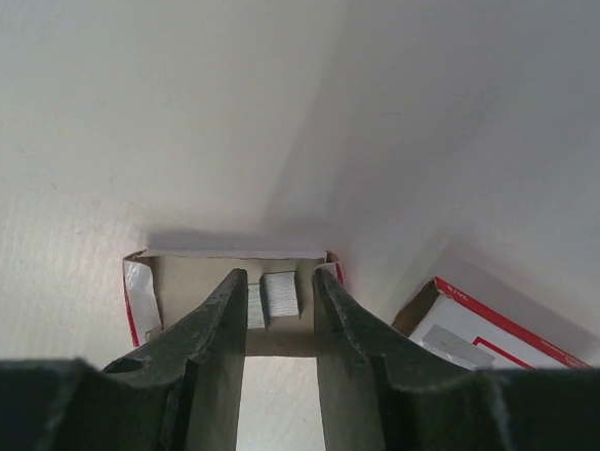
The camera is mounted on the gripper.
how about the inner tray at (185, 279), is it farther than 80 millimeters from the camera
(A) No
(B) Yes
B
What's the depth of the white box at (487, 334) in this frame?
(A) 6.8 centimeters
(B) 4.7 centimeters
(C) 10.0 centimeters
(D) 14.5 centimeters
D
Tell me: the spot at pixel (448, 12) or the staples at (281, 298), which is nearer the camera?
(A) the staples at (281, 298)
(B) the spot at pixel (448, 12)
B
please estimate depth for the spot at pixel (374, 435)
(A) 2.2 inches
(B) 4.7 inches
A
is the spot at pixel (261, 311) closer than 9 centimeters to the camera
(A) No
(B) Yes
A
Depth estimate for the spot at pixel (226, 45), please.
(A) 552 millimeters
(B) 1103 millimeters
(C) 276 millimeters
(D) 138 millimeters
D
